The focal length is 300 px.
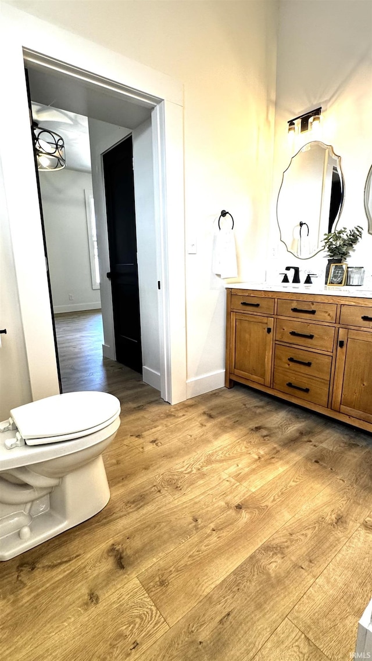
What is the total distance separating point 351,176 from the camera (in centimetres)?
205

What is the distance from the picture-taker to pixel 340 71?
2043 mm

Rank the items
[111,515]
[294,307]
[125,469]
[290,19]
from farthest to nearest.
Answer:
[290,19]
[294,307]
[125,469]
[111,515]

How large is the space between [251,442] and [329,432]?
1.70 ft

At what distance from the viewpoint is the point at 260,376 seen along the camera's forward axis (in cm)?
220

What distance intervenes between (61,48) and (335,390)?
227 centimetres

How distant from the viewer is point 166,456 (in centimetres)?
159

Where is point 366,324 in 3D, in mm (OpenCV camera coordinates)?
(967, -33, 1599)

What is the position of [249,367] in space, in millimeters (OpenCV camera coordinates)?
(481, 282, 2277)

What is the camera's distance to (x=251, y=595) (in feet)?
3.03

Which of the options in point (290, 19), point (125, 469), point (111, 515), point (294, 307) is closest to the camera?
point (111, 515)

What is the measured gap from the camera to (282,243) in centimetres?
254

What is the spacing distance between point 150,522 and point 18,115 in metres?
1.85

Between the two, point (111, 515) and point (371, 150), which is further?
point (371, 150)

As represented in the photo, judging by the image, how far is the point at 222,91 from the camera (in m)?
2.07

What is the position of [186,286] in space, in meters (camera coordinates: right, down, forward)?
(0.01, -0.31, 2.13)

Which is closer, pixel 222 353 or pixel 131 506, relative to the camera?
pixel 131 506

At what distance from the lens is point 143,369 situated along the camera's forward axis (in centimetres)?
259

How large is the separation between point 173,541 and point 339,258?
1965mm

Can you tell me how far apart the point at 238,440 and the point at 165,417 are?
0.52 meters

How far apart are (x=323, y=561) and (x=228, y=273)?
5.62ft

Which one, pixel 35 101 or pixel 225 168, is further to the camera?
pixel 225 168

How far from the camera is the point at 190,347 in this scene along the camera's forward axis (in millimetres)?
2240
